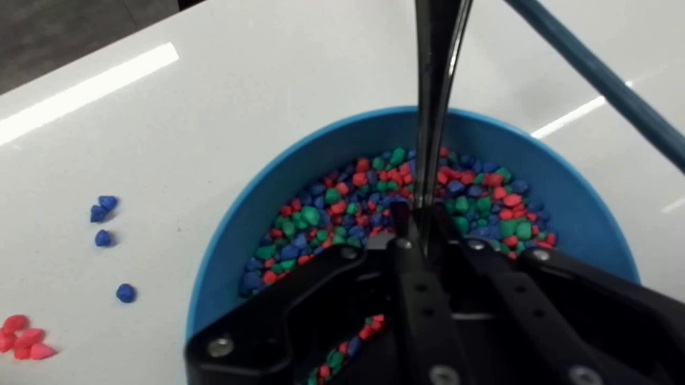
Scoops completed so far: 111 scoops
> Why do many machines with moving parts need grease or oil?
Lubrication reduces friction, which cuts down on wear and heat.
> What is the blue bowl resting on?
The blue bowl is resting on a shiny white surface.
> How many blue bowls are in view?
One
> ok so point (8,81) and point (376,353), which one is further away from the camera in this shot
Point (8,81) is the farther one.
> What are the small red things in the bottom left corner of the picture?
Small red pebble-like pieces
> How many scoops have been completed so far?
111 scoops
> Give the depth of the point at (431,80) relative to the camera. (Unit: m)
Around 0.134 m.
